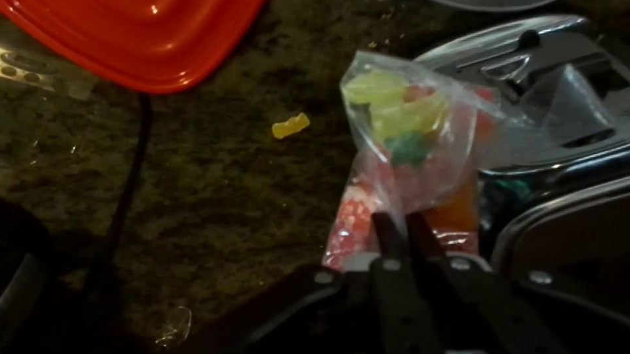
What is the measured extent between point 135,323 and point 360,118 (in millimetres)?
401

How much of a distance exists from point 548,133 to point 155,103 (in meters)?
0.262

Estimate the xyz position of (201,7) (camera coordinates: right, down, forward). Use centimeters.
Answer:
(-7.4, -10.9, 31.5)

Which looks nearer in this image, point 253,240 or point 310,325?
point 310,325

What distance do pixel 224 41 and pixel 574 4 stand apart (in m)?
0.257

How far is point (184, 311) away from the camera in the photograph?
0.478 metres

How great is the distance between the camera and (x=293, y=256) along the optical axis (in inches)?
18.08

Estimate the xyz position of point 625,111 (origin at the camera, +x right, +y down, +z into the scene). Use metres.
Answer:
(0.155, -0.033, 0.246)

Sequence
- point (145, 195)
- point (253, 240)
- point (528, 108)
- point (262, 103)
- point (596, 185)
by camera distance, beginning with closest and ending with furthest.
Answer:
point (596, 185) < point (528, 108) < point (262, 103) < point (145, 195) < point (253, 240)

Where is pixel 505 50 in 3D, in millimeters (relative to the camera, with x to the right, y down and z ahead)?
(122, -81, 316)

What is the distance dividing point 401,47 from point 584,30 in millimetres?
117

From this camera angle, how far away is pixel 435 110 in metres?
0.166

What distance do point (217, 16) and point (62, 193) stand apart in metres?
0.194

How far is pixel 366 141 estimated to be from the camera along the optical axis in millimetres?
169

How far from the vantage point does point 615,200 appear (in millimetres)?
220

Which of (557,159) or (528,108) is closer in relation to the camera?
(557,159)

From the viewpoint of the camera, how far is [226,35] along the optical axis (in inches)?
12.78

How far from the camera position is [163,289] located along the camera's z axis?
1.500 feet

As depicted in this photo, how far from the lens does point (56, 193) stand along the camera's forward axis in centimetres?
38.4

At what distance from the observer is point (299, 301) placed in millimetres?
110

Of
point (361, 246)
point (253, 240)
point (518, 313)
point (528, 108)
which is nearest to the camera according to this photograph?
point (518, 313)

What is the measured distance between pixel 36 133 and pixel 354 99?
11.31 inches

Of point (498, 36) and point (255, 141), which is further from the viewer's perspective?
point (255, 141)
